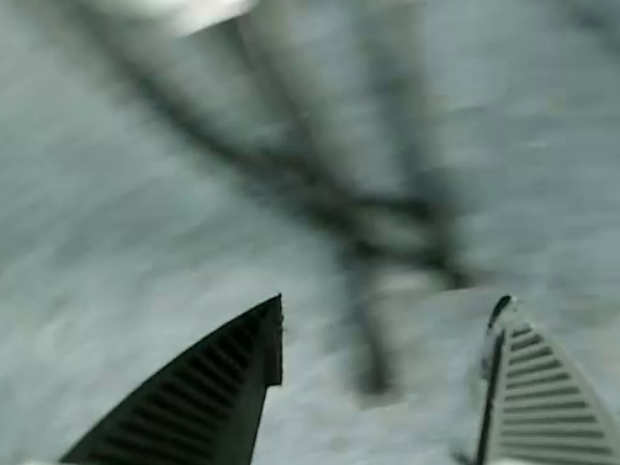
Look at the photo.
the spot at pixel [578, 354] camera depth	7 in
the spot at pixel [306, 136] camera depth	5 in
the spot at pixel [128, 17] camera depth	5 in
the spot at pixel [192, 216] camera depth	6 in
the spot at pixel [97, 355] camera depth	7 in
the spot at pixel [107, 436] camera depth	3 in
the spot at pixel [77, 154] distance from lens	5 in
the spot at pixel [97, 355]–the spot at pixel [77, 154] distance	3 in
